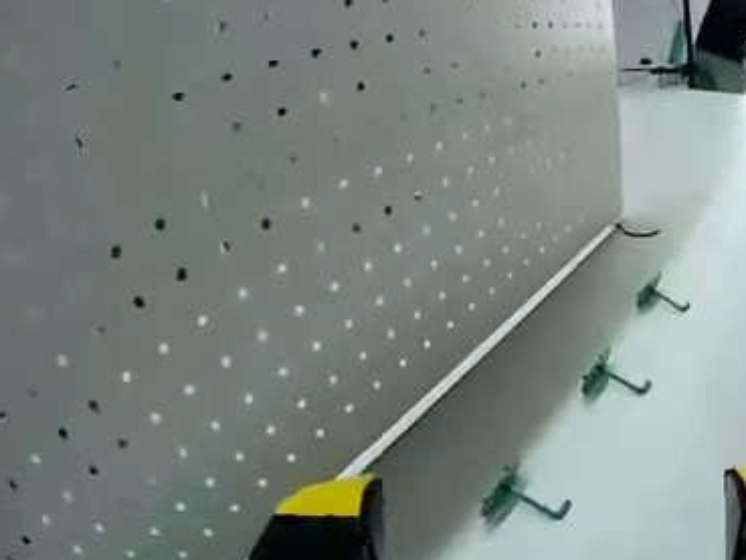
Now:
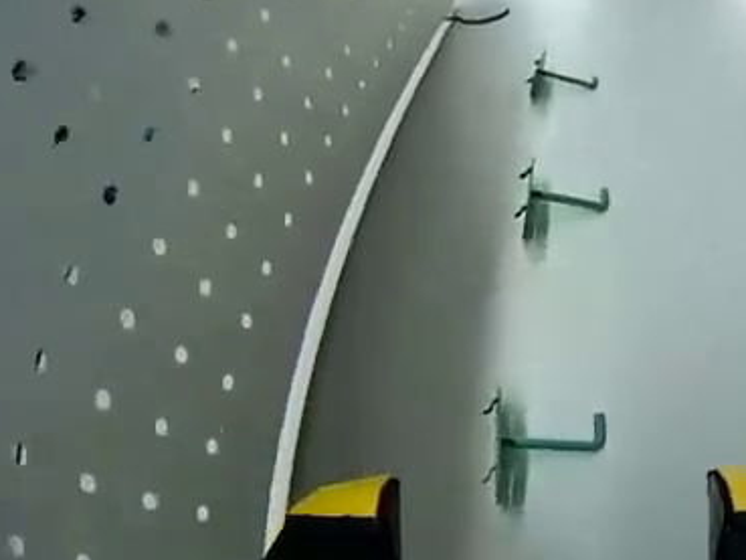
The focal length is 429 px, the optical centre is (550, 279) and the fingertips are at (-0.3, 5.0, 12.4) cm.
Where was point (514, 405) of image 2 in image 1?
[525, 476]
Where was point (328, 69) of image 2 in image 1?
[481, 230]
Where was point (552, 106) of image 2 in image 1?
[649, 316]
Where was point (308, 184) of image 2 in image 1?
[427, 317]
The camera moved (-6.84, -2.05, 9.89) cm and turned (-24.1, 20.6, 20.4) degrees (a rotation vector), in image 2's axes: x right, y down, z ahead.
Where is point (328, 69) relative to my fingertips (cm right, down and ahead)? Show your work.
In image 1: (481, 230)
Lens distortion: too large to triangulate
Estimated depth ≈ 18.0 cm
Right of the camera ≈ -11.4 cm
Down from the camera ≈ -10.8 cm
From the fingertips = (right, down, depth) - fingertips = (-11.4, -10.8, 18.0) - (-0.3, 5.0, 12.4) = (-11.1, -15.8, 5.6) cm
If I closed now, would that point be between the fingertips? no
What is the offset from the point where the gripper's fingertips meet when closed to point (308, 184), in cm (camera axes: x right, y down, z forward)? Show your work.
In image 1: (427, 317)
Lens distortion: too large to triangulate
Estimated depth ≈ 17.8 cm
Right of the camera ≈ -11.6 cm
Down from the camera ≈ -4.5 cm
From the fingertips = (right, down, depth) - fingertips = (-11.6, -4.5, 17.8) - (-0.3, 5.0, 12.4) = (-11.3, -9.5, 5.4) cm
If I closed now, would that point be between the fingertips? no
